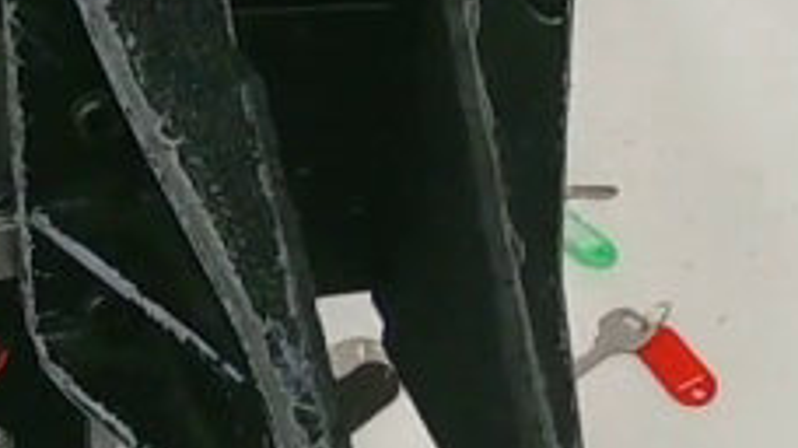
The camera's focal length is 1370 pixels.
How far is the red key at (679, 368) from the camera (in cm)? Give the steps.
Actual size ≈ 3.9 cm
Endpoints: (652, 337), (708, 401)
Size in the image = √((708 - 652)² + (401 - 337)²) = 85 px
Distance = focal length × actual size / size in the image = 1370 × 3.9 / 85 = 62.9 cm
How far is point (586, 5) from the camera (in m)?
0.77
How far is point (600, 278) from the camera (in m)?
0.64
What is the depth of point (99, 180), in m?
0.19
